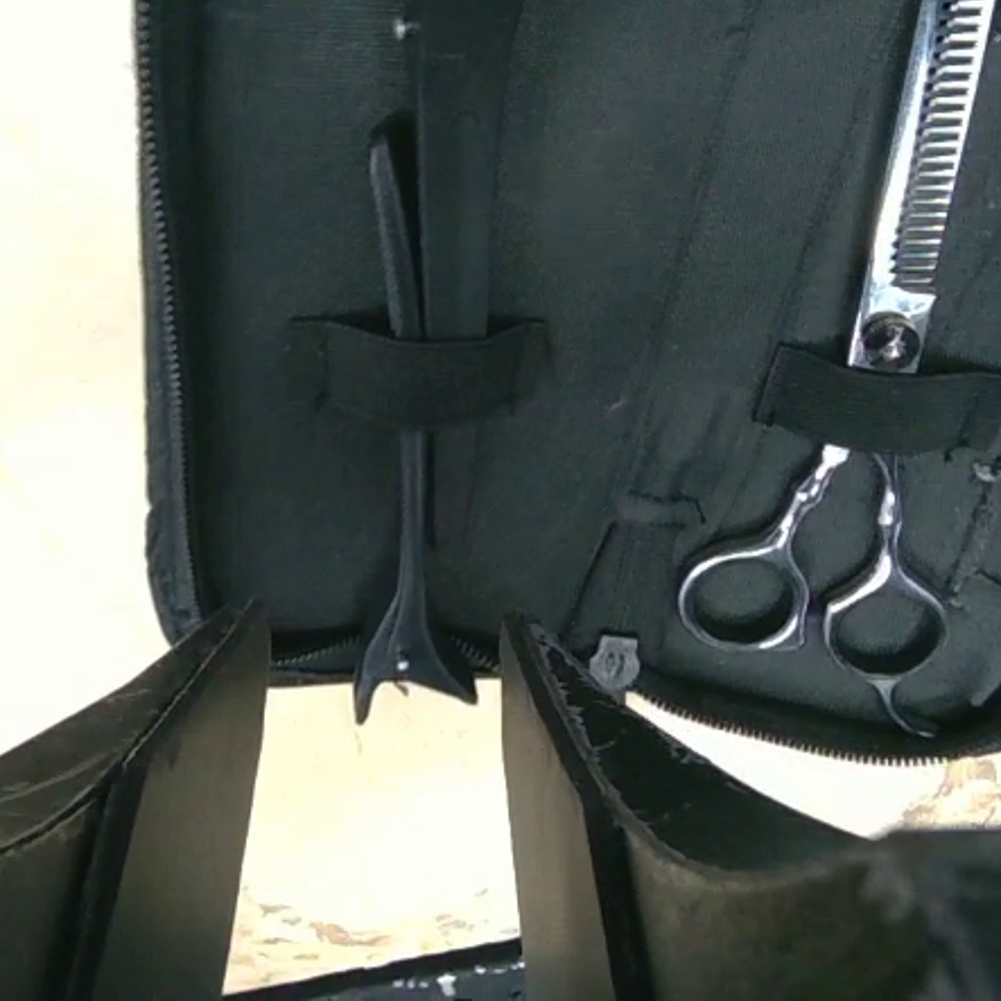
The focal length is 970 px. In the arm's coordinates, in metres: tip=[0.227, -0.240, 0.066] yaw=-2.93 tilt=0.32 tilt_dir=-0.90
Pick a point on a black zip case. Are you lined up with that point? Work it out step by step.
Black zip case: pixel (514, 132)
Where the gripper would land: (424, 472)
Gap right in the image ≈ 0.014 m
Gap up in the image ≈ 0.062 m
Image right, in the arm's axes = (cos(yaw), sin(yaw)) = (cos(-2.93), sin(-2.93)) = (-0.978, -0.210)
Image up, in the arm's axes = (-sin(yaw), cos(yaw)) = (0.210, -0.978)
Move = gap right * image right + gap up * image up = 0.014 * (-0.978, -0.210) + 0.062 * (0.210, -0.978) = (-0.001, -0.064) m
Target = tip + move = (0.227, -0.240) + (-0.001, -0.064) = (0.226, -0.304) m
Distance to move = sqrt((-0.001)^2 + (-0.064)^2) = 0.064 m
Lined up (within 0.02 m)? 0.064 >= 0.02, so no
